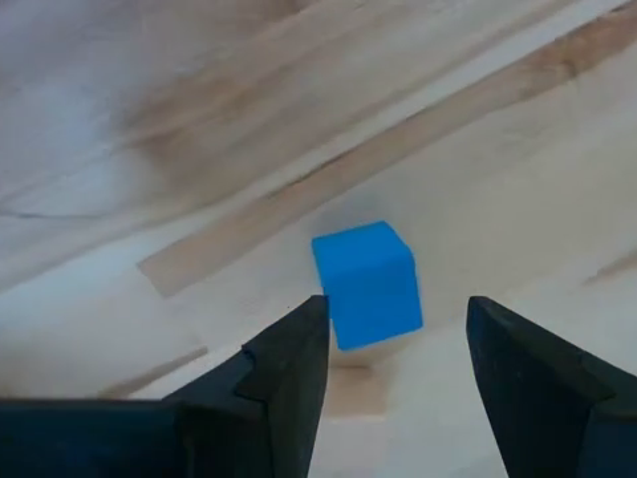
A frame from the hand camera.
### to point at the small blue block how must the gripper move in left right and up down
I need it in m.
Slide 0.011 metres left and 0.002 metres up.

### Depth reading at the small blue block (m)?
Depth: 0.142 metres.

